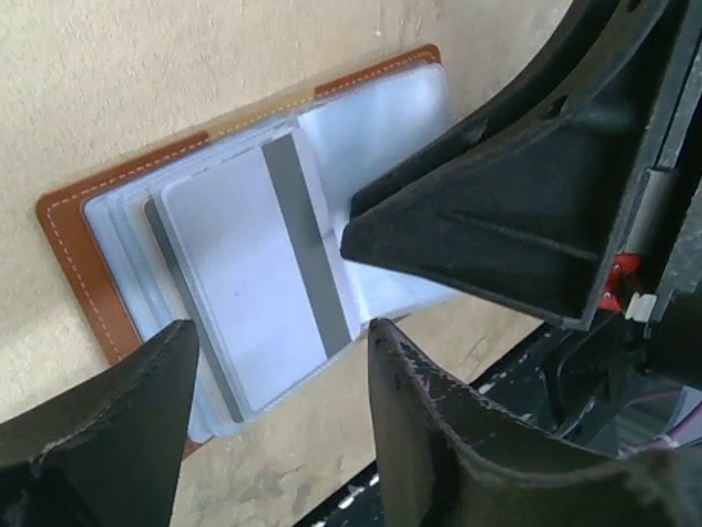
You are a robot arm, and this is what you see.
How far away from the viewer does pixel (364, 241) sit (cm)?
Approx. 19.9 centimetres

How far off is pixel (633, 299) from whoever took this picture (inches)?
Approx. 7.0 inches

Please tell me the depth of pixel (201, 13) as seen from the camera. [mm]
Approx. 182 millimetres

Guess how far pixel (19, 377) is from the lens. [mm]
Approx. 175 millimetres

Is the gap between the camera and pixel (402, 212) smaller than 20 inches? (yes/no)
Yes

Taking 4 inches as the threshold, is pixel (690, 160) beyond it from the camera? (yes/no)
Yes

